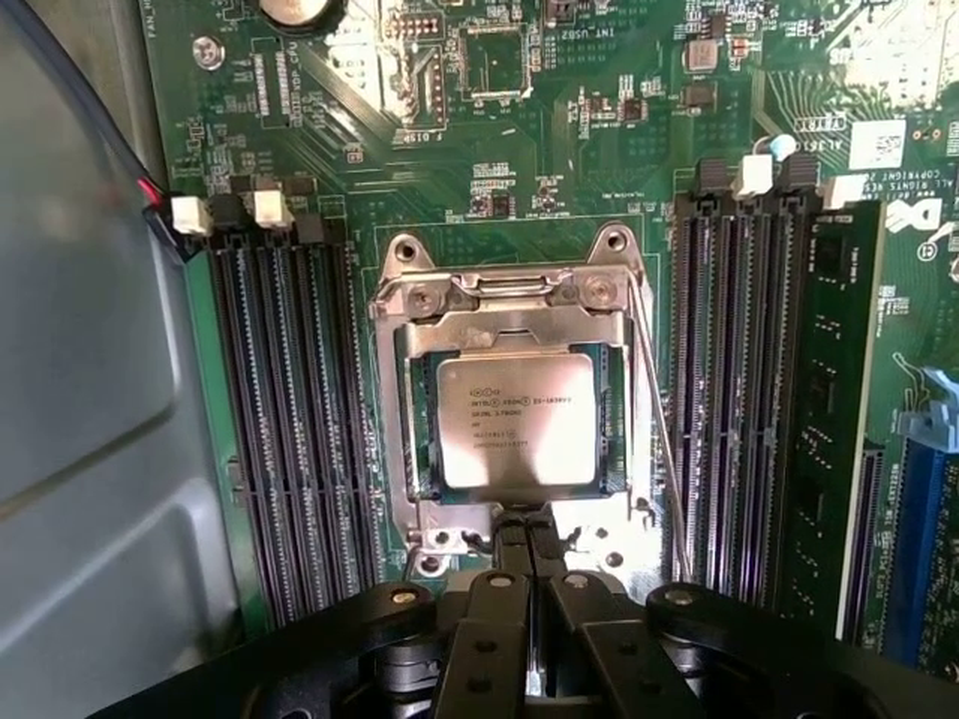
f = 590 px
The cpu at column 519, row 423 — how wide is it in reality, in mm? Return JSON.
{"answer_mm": 43}
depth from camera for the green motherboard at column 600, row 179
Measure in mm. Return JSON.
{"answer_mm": 153}
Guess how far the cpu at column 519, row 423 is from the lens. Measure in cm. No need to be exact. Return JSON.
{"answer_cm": 16}
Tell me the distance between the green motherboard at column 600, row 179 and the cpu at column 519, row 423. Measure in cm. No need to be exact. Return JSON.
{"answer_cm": 7}
